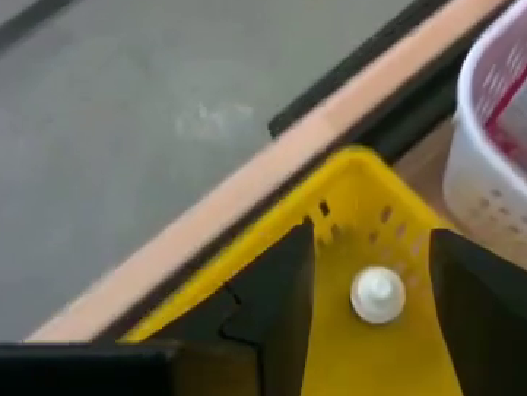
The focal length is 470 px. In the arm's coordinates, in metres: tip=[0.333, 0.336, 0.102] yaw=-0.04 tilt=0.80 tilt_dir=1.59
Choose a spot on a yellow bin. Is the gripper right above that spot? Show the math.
Yellow bin: at (378, 376)
Going straight down, the gripper lands at: (370, 283)
Offset right in the image ≈ 0.003 m
Offset up in the image ≈ -0.025 m
Image right, in the arm's axes = (cos(yaw), sin(yaw)) = (cos(-0.04), sin(-0.04)) = (0.999, -0.040)
Image up, in the arm's axes = (-sin(yaw), cos(yaw)) = (0.040, 0.999)
Move = offset right · image right + offset up · image up = 0.003 · (0.999, -0.040) + (-0.025) · (0.040, 0.999) = (0.002, -0.025) m
New position = tip + move = (0.333, 0.336) + (0.002, -0.025) = (0.335, 0.311) m
Length of the move = √(0.002² + (-0.025)²) = 0.025 m
Lined up (within 0.02 m)? 0.025 ≥ 0.02, so no
